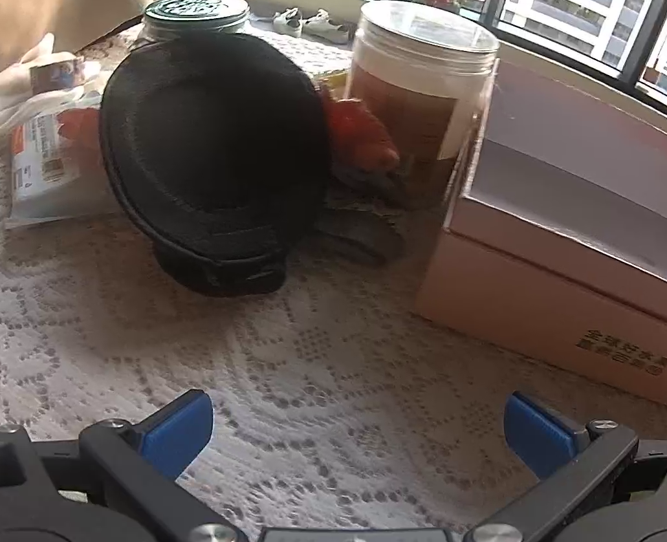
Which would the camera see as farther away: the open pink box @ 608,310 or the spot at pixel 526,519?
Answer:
the open pink box @ 608,310
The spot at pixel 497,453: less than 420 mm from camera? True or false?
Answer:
true
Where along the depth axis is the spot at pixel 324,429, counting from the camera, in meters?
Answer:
0.176 m
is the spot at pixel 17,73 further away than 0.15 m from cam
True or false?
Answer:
true
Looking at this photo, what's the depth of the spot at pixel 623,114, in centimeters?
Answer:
29.2 cm
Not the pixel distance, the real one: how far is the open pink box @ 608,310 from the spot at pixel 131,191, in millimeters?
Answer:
202 mm
